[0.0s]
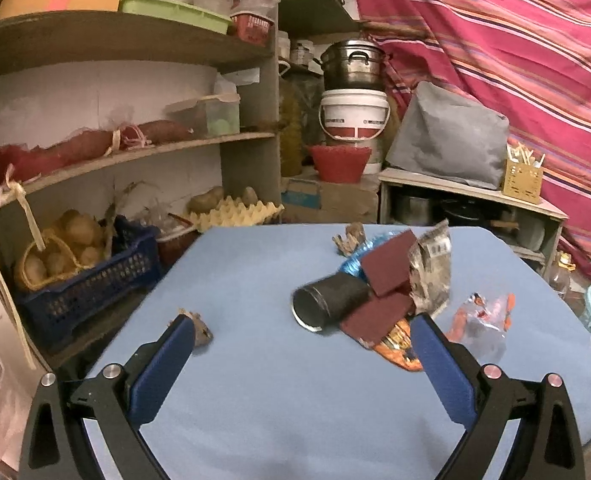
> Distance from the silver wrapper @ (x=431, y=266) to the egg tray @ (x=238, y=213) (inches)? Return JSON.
{"result_in": 27.3}
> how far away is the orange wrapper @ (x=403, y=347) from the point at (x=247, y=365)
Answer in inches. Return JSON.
{"result_in": 7.0}
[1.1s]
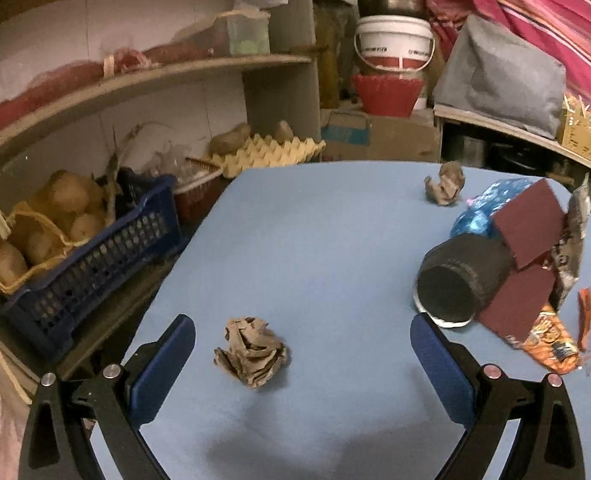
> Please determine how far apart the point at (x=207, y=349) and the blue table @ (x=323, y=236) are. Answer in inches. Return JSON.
{"result_in": 6.7}
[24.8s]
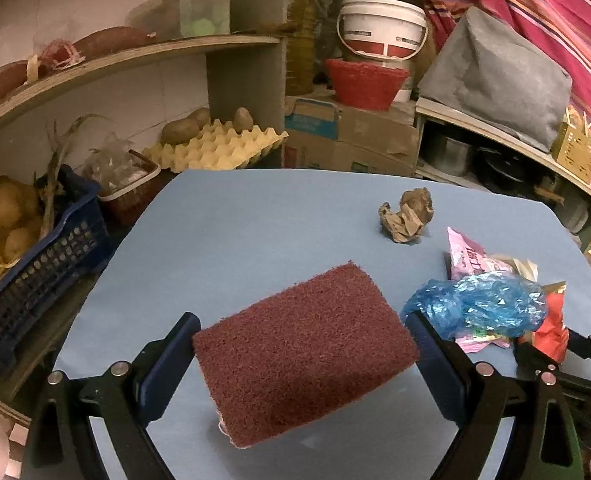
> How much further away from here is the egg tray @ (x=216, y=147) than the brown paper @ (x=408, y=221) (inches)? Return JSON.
{"result_in": 12.9}
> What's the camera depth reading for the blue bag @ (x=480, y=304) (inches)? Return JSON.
{"result_in": 6.1}
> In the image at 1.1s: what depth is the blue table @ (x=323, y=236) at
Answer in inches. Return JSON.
{"result_in": 11.5}
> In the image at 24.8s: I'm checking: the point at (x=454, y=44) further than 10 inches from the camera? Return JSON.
{"result": true}
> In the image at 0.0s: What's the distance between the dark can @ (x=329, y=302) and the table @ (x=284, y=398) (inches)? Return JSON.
{"result_in": 4.6}
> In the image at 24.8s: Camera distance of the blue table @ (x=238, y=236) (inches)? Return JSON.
{"result_in": 11.1}
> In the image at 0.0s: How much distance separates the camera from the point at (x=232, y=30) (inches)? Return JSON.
{"result_in": 23.3}
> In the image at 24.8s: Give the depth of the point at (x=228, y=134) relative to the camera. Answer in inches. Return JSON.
{"result_in": 26.0}
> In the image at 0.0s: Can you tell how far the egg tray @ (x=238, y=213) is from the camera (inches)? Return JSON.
{"result_in": 34.3}
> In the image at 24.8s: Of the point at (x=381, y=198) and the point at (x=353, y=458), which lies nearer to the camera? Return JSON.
{"result": "point at (x=353, y=458)"}
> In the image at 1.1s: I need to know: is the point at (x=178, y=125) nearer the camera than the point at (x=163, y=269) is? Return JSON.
{"result": false}
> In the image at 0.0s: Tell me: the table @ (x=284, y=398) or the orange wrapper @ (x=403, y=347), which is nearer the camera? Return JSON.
{"result": "table"}
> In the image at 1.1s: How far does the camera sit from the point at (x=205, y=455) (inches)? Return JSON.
{"result_in": 4.7}
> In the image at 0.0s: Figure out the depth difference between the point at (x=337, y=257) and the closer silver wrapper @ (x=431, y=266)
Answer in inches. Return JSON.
{"result_in": 7.3}
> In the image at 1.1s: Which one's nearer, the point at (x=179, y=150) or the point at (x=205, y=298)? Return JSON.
{"result": "point at (x=205, y=298)"}
